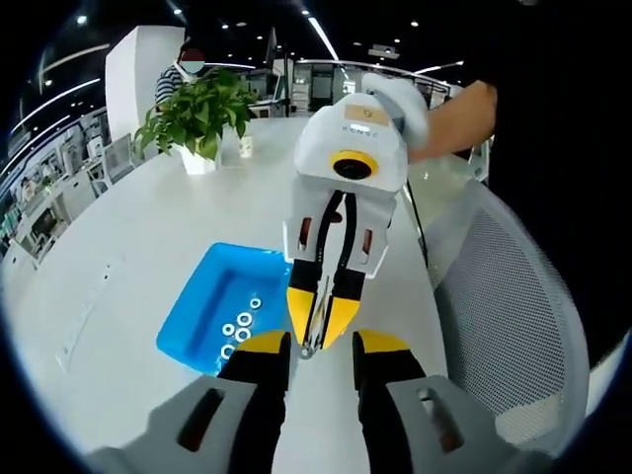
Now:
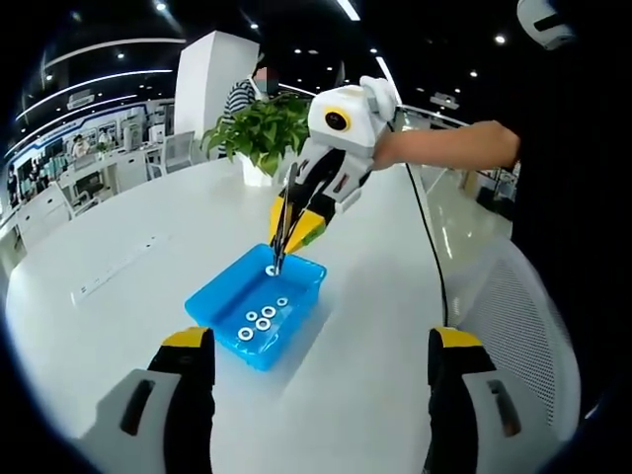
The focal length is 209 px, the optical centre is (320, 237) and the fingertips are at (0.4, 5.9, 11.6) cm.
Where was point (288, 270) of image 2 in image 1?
[252, 264]
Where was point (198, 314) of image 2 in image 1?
[173, 346]
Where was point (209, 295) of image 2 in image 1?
[179, 321]
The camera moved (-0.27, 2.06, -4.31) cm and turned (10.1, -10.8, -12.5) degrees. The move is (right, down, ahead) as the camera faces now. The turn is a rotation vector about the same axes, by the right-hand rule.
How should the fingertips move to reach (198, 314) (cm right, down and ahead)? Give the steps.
Match in image 1: (173, 346)
Lens distortion: too large to triangulate
Estimated depth ≈ 22.1 cm
Right of the camera ≈ -15.4 cm
Down from the camera ≈ 9.8 cm
From the fingertips = (right, down, depth) - fingertips = (-15.4, 9.8, 22.1) - (0.4, 5.9, 11.6) = (-15.8, 3.9, 10.5) cm
If I closed now, would that point be between the fingertips? no
